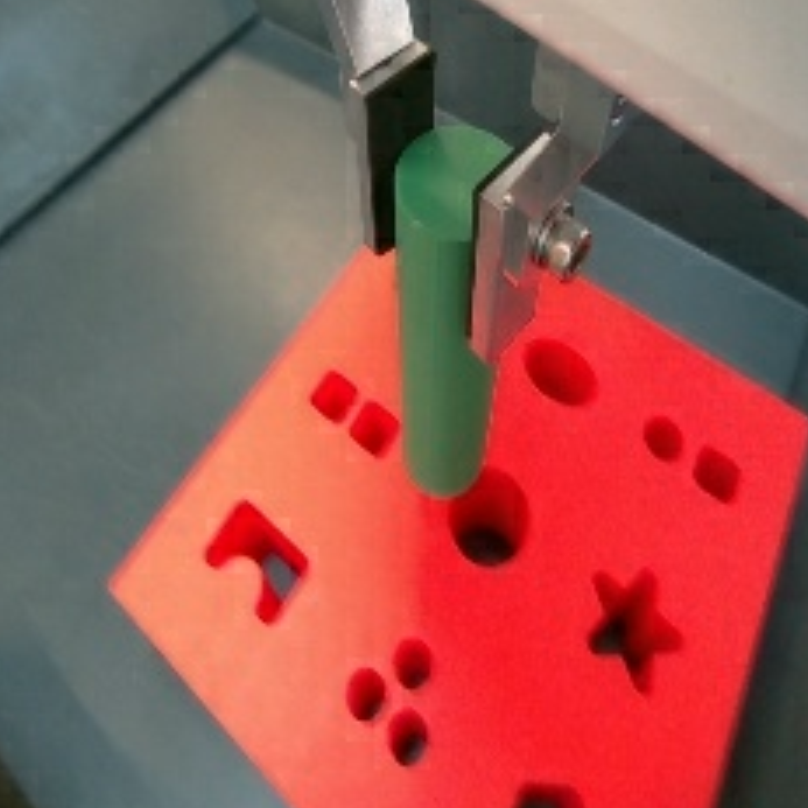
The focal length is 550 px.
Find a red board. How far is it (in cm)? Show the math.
Pixel: (575, 634)
Endpoints: (181, 485), (757, 633)
Size in the image = √((757 - 181)² + (633 - 485)²) = 595 px
Actual size ≈ 25.0 cm
Depth = focal length · actual size / size in the image = 550 · 25.0 / 595 = 23.1 cm
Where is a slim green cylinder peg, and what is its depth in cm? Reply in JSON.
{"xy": [445, 393], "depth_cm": 16.8}
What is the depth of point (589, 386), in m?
0.28
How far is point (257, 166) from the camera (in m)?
0.42
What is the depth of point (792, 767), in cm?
20.5
